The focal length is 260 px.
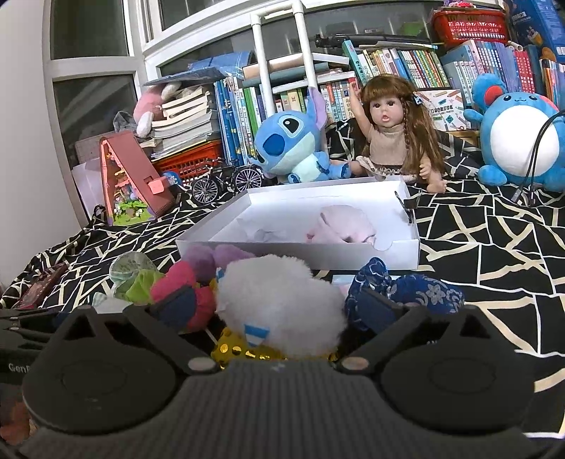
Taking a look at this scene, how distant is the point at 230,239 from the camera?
0.39 metres

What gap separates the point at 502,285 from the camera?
173 mm

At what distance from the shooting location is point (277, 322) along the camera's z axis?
5.26 inches

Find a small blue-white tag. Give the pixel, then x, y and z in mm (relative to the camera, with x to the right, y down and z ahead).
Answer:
(256, 335), at (-12, 60, 137)

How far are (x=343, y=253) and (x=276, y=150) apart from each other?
1.008 ft

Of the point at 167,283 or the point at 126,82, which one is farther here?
the point at 126,82

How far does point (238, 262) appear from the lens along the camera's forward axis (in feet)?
0.57

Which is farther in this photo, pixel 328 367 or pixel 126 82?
pixel 126 82

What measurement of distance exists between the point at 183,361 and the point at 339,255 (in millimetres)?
216

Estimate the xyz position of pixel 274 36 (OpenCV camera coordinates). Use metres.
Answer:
(-0.015, -0.644, 0.725)

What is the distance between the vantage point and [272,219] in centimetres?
43.1

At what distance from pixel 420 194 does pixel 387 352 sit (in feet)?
1.36

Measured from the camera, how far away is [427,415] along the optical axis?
1.50 inches

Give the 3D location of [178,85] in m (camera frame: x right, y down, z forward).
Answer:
(-0.276, -0.385, 0.610)

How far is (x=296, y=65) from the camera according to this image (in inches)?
22.03

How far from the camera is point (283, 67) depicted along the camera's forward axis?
0.57m

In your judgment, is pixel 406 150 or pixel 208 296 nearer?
pixel 208 296

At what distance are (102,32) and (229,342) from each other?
1129mm
